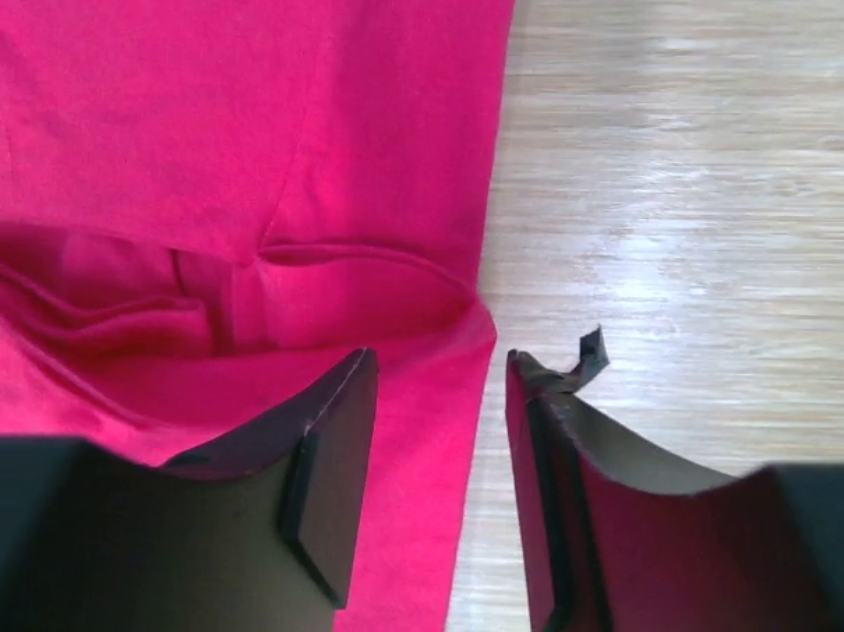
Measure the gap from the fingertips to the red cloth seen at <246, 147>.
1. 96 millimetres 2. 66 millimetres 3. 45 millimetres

1. 96 millimetres

